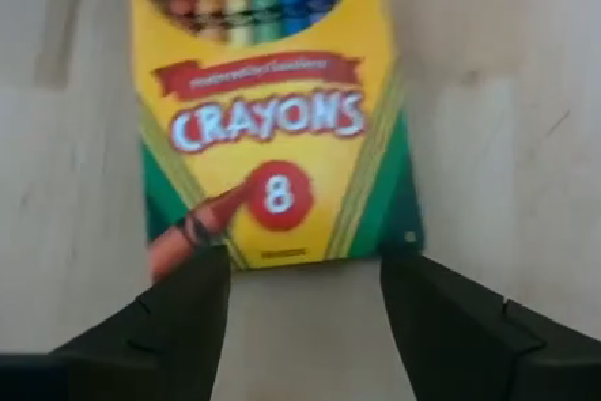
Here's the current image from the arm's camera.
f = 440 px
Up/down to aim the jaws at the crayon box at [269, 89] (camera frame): Up.
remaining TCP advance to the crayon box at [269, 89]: 2.2cm.
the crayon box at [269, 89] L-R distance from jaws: Left: 1.0cm.
